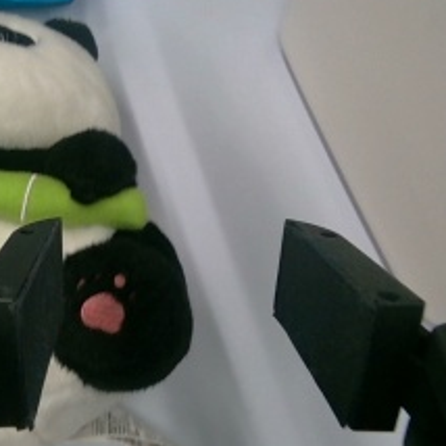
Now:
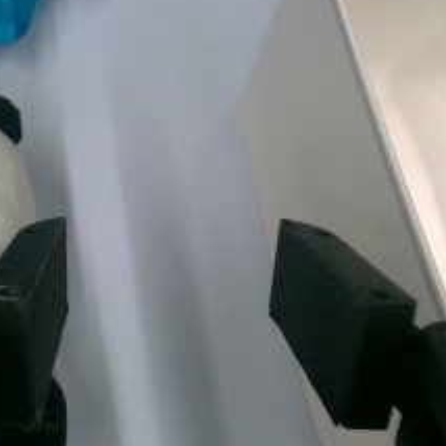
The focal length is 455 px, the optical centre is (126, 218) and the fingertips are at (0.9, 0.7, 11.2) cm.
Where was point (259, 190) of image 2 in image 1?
[317, 115]
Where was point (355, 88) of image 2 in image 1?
out of view
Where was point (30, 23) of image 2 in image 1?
out of view
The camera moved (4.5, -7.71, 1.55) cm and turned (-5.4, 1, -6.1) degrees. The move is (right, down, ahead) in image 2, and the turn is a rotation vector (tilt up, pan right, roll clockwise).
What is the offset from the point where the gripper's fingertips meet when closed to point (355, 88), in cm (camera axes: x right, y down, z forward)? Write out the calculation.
Same point in image 1: out of view, so can't triangulate
Depth by eye ≈ 15.6 cm
Right of the camera = (x - centre x) * depth / focal length = (355 - 126) * 15.6 / 455 = 7.9 cm
Down from the camera = (y - centre y) * depth / focal length = (88 - 218) * 15.6 / 455 = -4.5 cm
Offset = (right, down, depth) - fingertips = (7.9, -4.5, 15.6) - (0.9, 0.7, 11.2) = (7.0, -5.2, 4.4) cm
Would the fingertips close on that exact spot? no
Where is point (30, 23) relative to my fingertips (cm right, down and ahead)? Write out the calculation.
Same point in image 1: out of view, so can't triangulate
Depth by eye ≈ 30.9 cm
Right of the camera = (x - centre x) * depth / focal length = (30 - 126) * 30.9 / 455 = -6.5 cm
Down from the camera = (y - centre y) * depth / focal length = (23 - 218) * 30.9 / 455 = -13.2 cm
Offset = (right, down, depth) - fingertips = (-6.5, -13.2, 30.9) - (0.9, 0.7, 11.2) = (-7.4, -13.9, 19.7) cm
Would the fingertips close on that exact spot? no
